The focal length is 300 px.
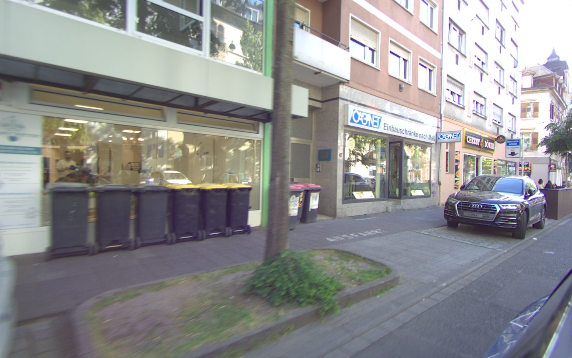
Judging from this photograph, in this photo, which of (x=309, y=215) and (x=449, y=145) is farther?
(x=449, y=145)

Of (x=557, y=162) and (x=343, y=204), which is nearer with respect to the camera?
(x=343, y=204)

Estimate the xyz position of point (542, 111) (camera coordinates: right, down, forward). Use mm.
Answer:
(31084, -7326, 35317)

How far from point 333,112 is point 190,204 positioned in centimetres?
581

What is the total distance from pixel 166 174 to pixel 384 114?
8.34m

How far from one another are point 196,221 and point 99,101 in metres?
2.74

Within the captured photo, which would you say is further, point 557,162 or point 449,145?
point 557,162

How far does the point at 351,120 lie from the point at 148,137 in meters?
8.57

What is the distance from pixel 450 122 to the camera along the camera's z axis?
15.2m

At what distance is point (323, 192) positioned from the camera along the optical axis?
389 inches

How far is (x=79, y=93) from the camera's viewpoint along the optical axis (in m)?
5.11

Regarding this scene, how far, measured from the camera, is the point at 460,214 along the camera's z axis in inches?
321

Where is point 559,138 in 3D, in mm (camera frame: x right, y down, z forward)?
(19036, -2460, 20321)

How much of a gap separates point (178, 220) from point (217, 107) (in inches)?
96.3

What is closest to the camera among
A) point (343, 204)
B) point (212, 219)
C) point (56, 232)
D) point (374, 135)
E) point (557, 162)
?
point (56, 232)

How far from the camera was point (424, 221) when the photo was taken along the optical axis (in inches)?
367

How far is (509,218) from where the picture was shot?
755cm

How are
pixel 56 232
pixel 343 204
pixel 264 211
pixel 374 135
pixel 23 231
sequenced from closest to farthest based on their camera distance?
pixel 56 232, pixel 23 231, pixel 264 211, pixel 343 204, pixel 374 135

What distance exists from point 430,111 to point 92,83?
43.8 ft

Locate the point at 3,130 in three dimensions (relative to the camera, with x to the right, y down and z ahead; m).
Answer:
(-4.15, -0.64, 4.41)

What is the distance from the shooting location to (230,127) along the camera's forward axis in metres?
6.91

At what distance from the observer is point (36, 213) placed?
4660 millimetres

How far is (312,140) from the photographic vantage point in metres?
10.2
